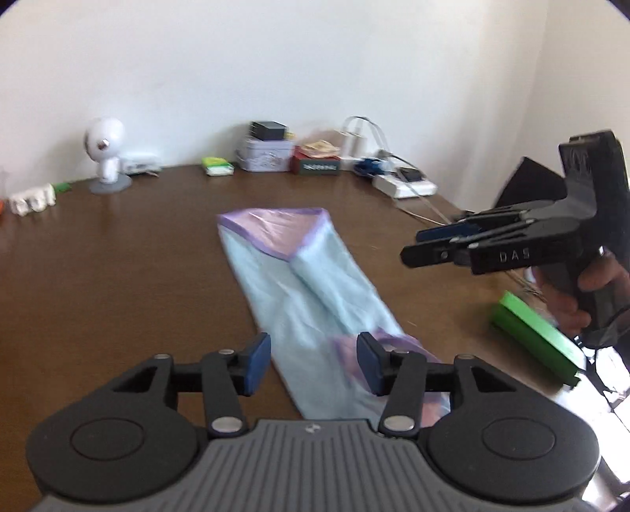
What's the camera depth reading for the light blue cloth at pixel 311,292? In cm, please. -> 31.2 centimeters
Which is farther from the spot the photo was taken from, the brown table at pixel 118,276 or the spot at 479,86? -> The spot at 479,86
Which lies at the greater depth: the spot at 217,63 or the green box at pixel 536,335? -> The spot at 217,63
In this picture, how far from the camera is the spot at 119,254? In cm, please. -> 30.2 centimeters
Checking: how far is the green box at pixel 536,335 from the light blue cloth at pixel 311,292? In cm, please. -> 28.3 centimeters
